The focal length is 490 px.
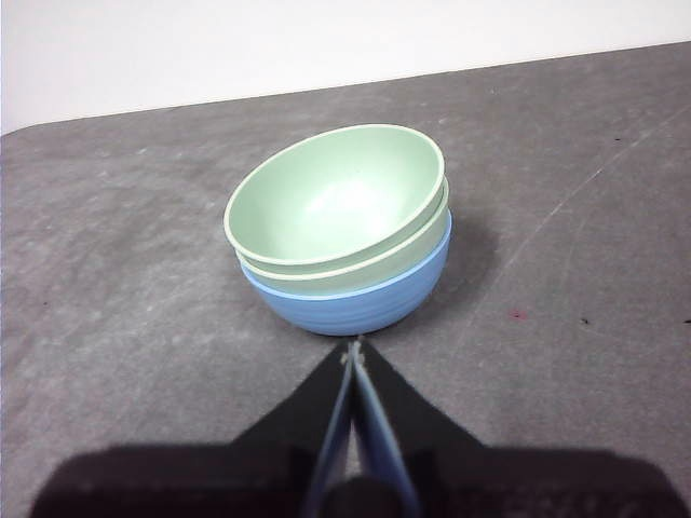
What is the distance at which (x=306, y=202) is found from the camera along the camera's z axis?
36.1cm

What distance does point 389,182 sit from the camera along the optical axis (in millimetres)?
348

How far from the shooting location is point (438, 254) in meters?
0.279

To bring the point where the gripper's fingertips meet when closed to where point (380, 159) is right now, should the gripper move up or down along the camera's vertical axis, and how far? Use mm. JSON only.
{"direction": "up", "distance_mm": 95}

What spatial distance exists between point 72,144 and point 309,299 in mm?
707

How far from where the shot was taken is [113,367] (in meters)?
0.328

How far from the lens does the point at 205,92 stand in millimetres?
806

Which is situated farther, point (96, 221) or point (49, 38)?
point (49, 38)

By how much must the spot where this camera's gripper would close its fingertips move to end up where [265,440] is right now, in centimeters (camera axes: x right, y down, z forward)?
(-1.4, 0.4, -5.5)

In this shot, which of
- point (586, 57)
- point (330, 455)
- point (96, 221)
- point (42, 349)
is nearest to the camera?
point (330, 455)

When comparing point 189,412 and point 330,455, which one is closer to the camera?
point 330,455

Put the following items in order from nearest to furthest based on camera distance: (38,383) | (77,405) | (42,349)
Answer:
1. (77,405)
2. (38,383)
3. (42,349)

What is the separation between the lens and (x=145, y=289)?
1.310ft

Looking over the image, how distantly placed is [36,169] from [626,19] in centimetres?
83.1

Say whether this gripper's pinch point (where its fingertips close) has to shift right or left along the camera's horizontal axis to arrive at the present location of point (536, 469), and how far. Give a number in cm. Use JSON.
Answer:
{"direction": "right", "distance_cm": 2.0}

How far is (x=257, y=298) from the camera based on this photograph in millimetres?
363

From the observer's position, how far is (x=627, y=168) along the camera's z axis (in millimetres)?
403

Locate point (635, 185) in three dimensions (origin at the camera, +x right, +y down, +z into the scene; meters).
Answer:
(0.220, -0.057, 0.383)

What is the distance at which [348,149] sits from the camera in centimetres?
34.6

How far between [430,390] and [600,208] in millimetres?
207

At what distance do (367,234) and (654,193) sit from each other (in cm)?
21.9

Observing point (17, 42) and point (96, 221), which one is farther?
point (17, 42)

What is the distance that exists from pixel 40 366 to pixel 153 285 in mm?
97

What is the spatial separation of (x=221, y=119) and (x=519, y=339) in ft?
1.971

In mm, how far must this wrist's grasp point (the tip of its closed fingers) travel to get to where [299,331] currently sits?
195

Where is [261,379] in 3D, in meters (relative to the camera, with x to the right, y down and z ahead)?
(-0.056, 0.074, 0.296)

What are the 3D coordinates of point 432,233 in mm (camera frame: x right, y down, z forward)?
(43, -13, 268)
